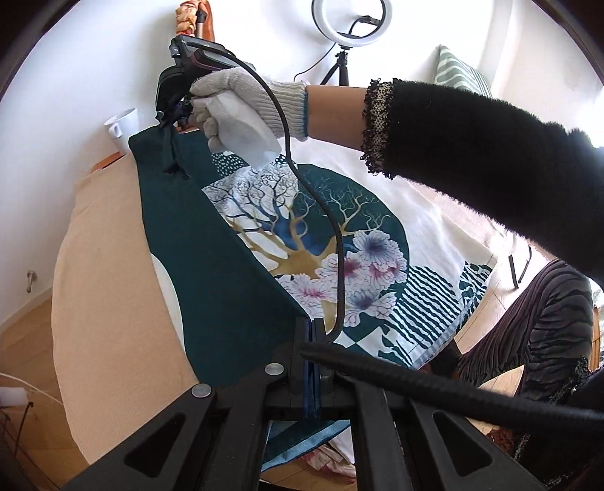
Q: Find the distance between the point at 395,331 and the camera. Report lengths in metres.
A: 0.192 metres
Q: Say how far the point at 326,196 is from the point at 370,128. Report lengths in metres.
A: 0.136 metres
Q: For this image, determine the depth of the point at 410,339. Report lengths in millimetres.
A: 192 millimetres
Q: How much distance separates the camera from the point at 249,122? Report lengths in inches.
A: 7.6 inches
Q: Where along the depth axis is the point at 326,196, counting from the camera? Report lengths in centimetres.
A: 29.7 centimetres
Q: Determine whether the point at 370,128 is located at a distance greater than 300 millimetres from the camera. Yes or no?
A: no
